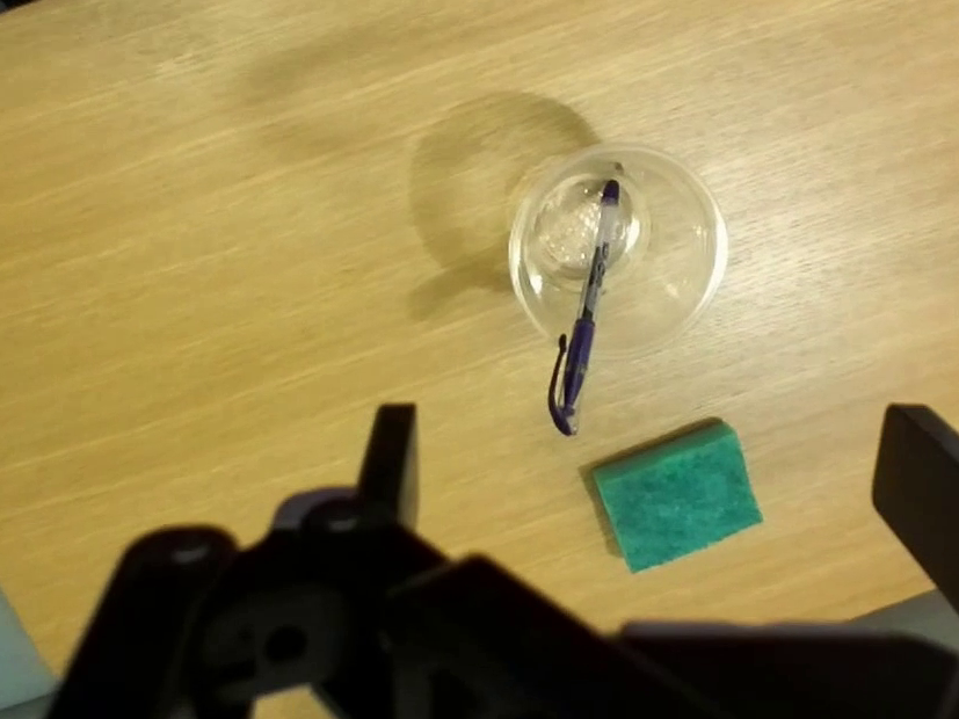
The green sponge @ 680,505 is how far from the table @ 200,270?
11.2 inches

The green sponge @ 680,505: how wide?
3.3 inches

